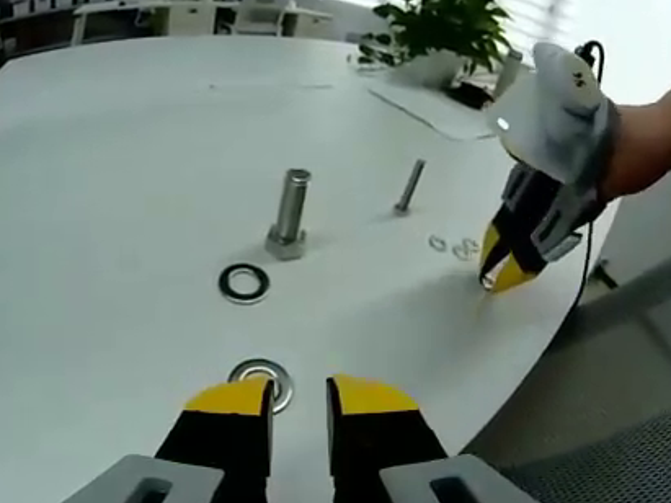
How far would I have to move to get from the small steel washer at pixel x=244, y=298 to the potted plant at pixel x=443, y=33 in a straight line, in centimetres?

about 94.9 centimetres

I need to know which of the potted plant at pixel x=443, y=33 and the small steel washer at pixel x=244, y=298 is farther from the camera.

the potted plant

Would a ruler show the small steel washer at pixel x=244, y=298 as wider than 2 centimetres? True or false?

true

